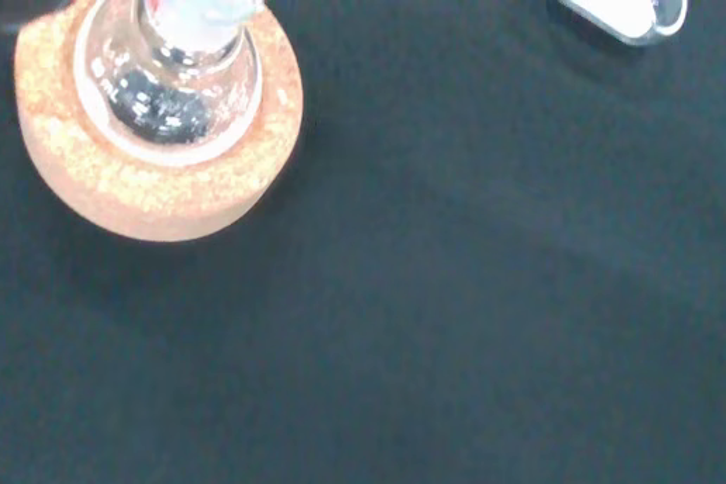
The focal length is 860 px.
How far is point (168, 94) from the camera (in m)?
0.229
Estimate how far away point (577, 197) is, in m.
0.318
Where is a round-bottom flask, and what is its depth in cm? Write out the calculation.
Pixel: (166, 69)
Opposite edges: (76, 83), (260, 83)
Size in the image = 260 - 76 = 184 px
Real size ≈ 4.9 cm
Distance = focal length * real size / size in the image = 860 * 4.9 / 184 = 22.9 cm
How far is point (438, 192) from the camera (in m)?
0.298
